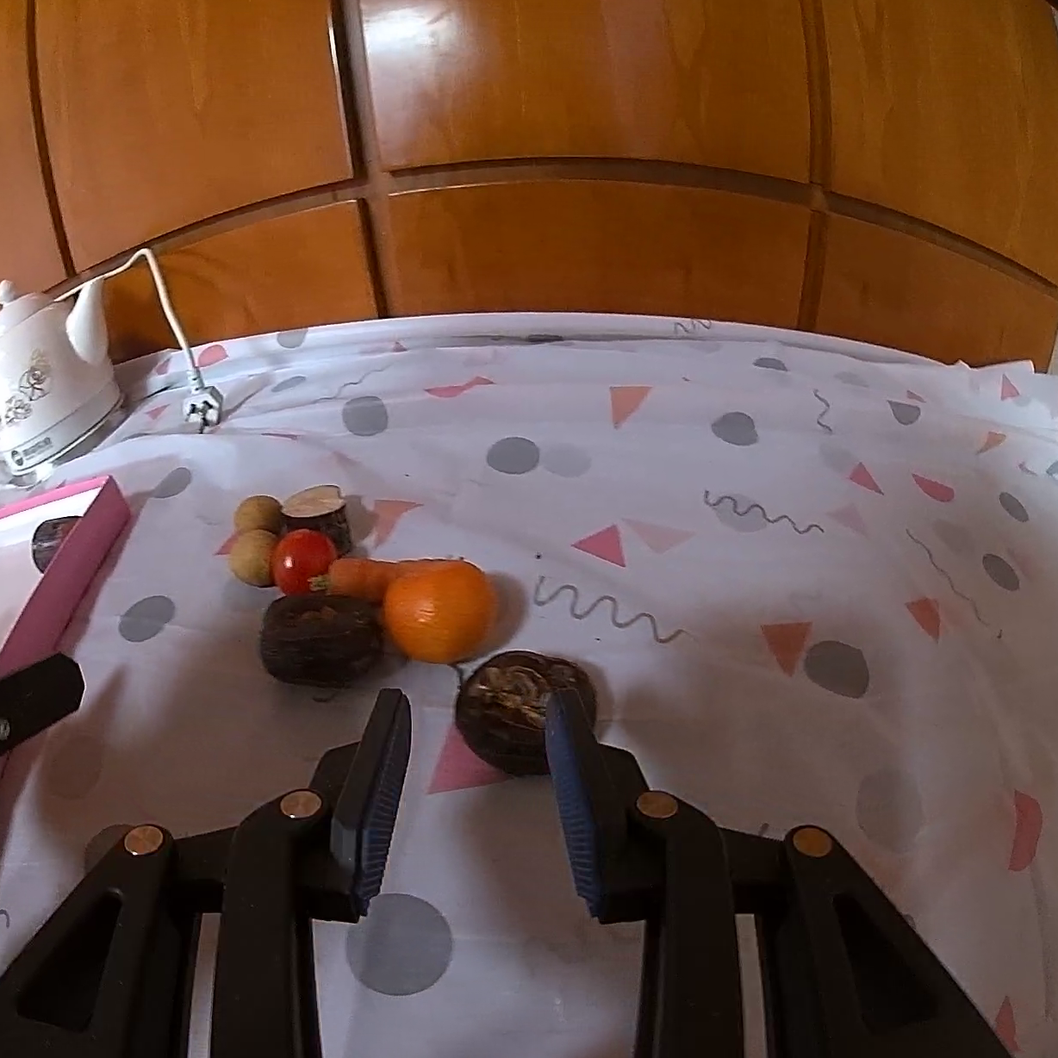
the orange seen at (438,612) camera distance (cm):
18
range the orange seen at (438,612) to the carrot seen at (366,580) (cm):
4
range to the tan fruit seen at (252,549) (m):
0.22
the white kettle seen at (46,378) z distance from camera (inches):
13
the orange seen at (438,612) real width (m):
0.04
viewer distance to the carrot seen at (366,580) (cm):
21
